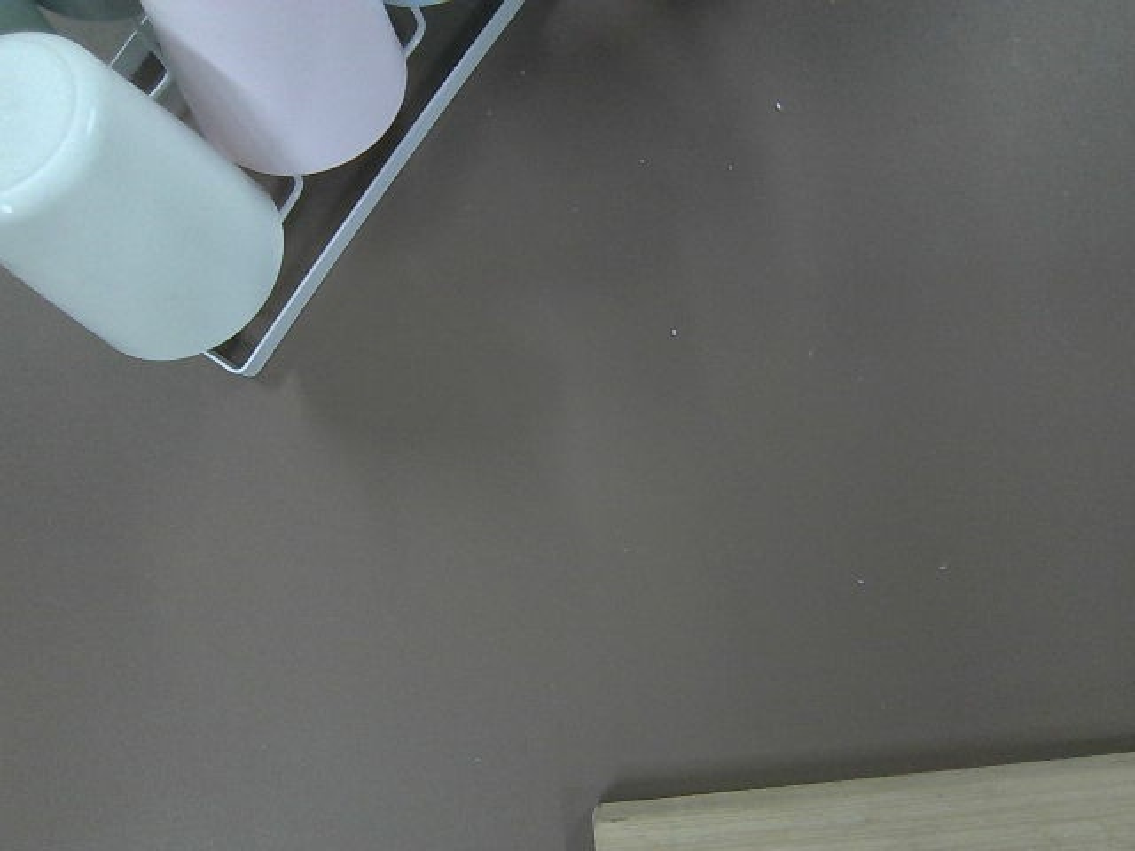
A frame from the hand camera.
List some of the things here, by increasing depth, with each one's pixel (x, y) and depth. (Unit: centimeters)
- white cup: [114, 211], 22.4 cm
- light pink cup: [275, 85], 24.8 cm
- light wooden board: [1082, 804], 33.3 cm
- white metal rack: [245, 355], 36.5 cm

